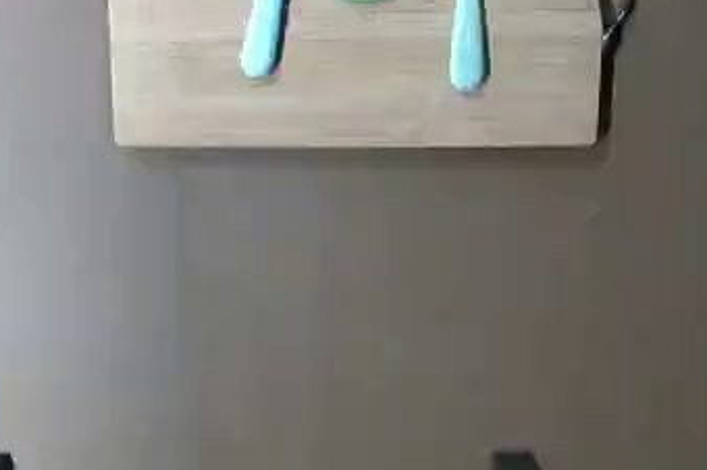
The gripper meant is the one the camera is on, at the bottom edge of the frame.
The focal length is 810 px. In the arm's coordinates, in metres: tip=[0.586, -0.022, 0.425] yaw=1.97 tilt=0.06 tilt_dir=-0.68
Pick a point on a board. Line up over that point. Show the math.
Board: at (364, 102)
Where the gripper would land: (325, 170)
Offset right in the image ≈ 0.028 m
Offset up in the image ≈ 0.048 m
Image right, in the arm's axes = (cos(yaw), sin(yaw)) = (cos(1.97), sin(1.97)) = (-0.389, 0.921)
Image up, in the arm's axes = (-sin(yaw), cos(yaw)) = (-0.921, -0.389)
Move = offset right · image right + offset up · image up = 0.028 · (-0.389, 0.921) + 0.048 · (-0.921, -0.389) = (-0.055, 0.007) m
Target = tip + move = (0.586, -0.022) + (-0.055, 0.007) = (0.531, -0.015) m
Distance to move = √((-0.055)² + 0.007²) = 0.055 m
Lined up before moving (within 0.02 m)? 0.055 ≥ 0.02, so no
